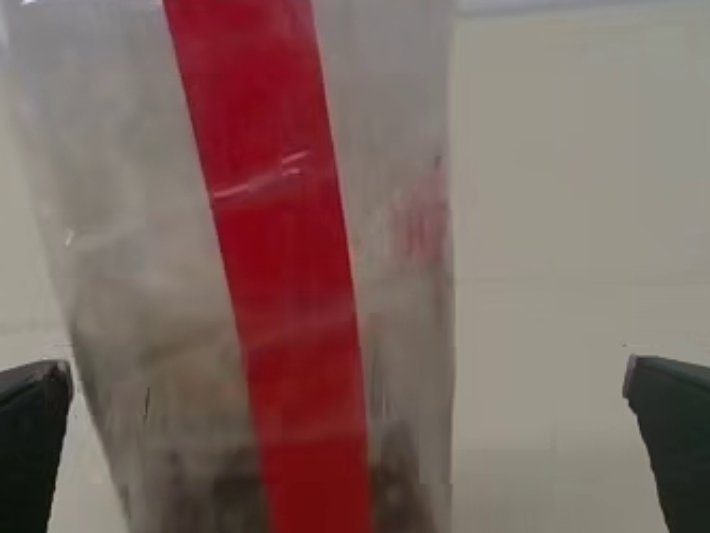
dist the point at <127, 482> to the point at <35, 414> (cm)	1.9
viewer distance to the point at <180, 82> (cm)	7.9
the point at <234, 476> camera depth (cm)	9.7
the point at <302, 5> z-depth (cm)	7.7
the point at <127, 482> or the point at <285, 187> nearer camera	point at <285, 187>
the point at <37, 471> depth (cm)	8.6
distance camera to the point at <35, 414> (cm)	8.8
